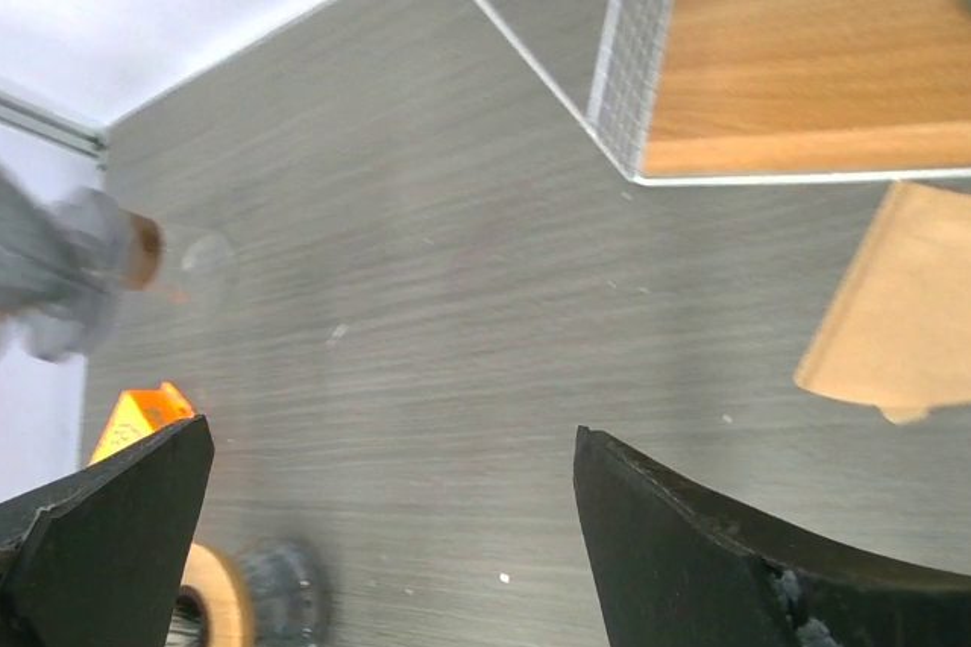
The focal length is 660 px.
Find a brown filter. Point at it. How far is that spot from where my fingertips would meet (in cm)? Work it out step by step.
Where the fingertips would meet: pixel (387, 441), depth: about 14.9 cm
Brown filter: pixel (926, 342), depth: about 31.6 cm
Forward = object depth - fingertip depth = 31.6 - 14.9 = 16.7 cm
Right of the fingertips: about 25.8 cm
Down from the fingertips: about -2.9 cm
Straight-line distance = sqrt(forward^2 + right^2 + down^2) = sqrt(16.7^2 + 25.8^2 + (-2.9)^2) = 30.9 cm
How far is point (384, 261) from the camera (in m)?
0.537
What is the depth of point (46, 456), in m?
0.835
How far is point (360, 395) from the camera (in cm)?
53.3
